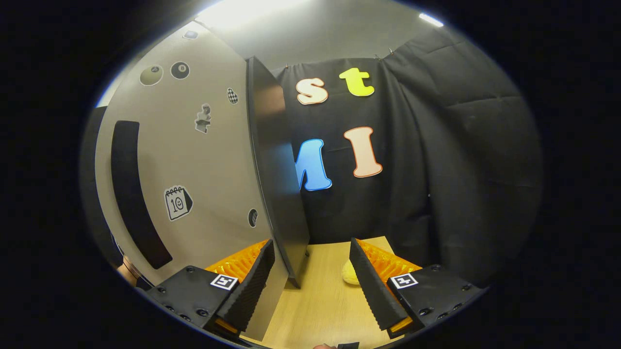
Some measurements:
> Say which is nearer to the lens: pixel <398, 174> or pixel <433, 114>. Tell me briefly.
Pixel <433, 114> is the nearer one.
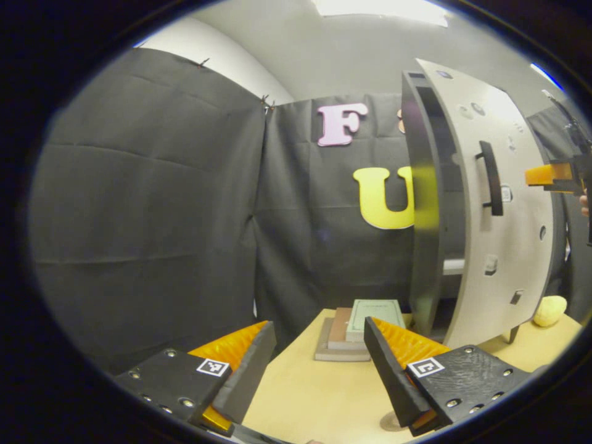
> Say which is nearer to the lens: pixel <364, 123> or pixel <215, 276>. Tell me briefly.
Pixel <215, 276> is the nearer one.
